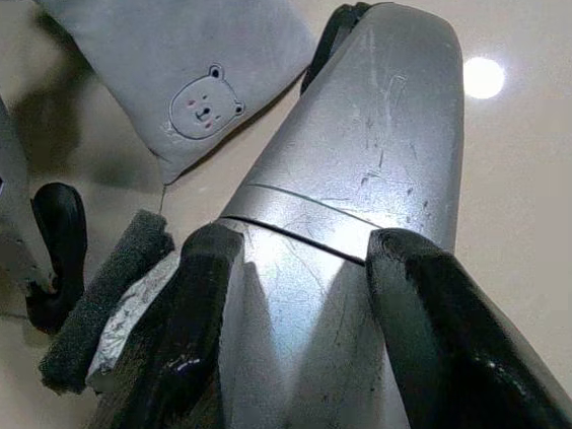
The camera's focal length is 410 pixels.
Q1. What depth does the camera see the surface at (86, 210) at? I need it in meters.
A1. Its depth is about 0.527 m.

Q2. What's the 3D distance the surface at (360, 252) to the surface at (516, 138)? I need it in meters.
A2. Approximately 0.516 m.

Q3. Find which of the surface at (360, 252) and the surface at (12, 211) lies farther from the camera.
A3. the surface at (12, 211)

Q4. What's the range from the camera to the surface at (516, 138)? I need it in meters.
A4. Close to 0.540 m.

